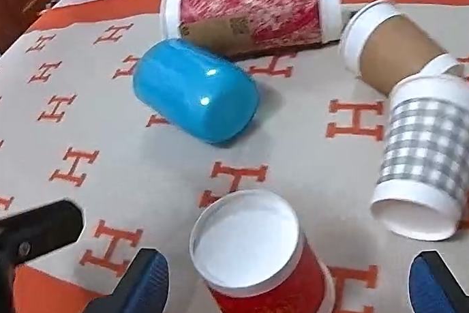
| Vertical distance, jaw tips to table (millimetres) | 124 |
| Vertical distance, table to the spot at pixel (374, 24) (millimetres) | 66 |
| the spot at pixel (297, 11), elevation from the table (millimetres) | 51 |
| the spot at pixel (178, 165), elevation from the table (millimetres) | 0 |
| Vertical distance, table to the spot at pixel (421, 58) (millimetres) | 55 |
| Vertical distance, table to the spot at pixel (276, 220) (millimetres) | 76 |
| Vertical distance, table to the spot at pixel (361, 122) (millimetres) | 0 |
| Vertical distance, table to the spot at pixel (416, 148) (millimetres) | 59 |
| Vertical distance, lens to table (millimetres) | 244 |
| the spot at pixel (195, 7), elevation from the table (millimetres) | 71 |
